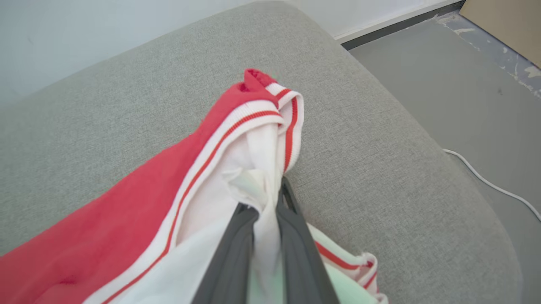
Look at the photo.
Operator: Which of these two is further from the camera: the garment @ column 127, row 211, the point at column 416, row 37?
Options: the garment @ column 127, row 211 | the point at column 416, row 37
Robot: the point at column 416, row 37
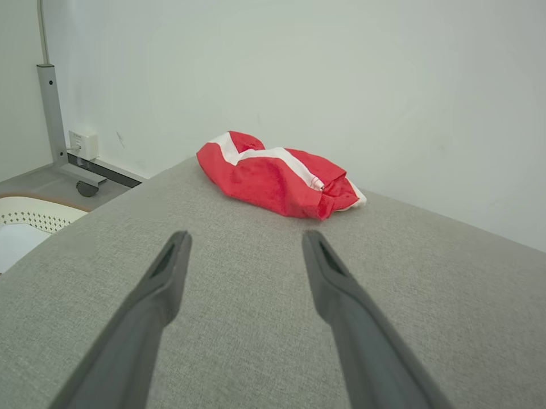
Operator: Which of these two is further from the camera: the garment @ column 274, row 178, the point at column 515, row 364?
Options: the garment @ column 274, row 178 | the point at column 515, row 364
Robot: the garment @ column 274, row 178
